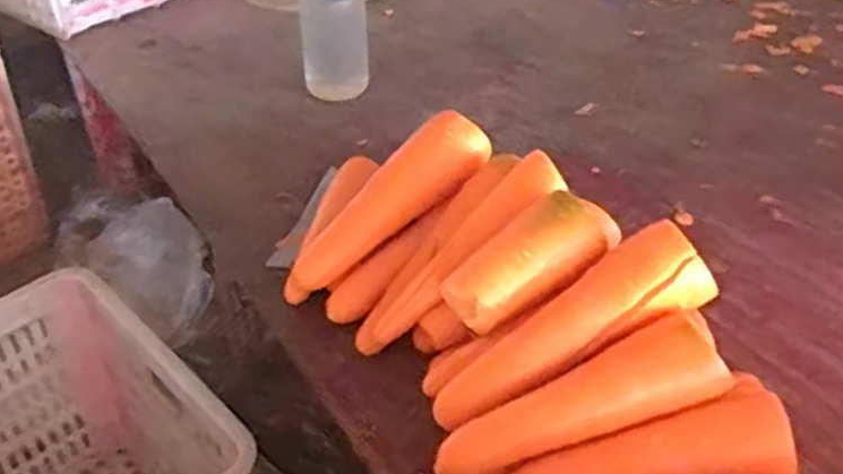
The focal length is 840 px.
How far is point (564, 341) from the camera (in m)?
0.581
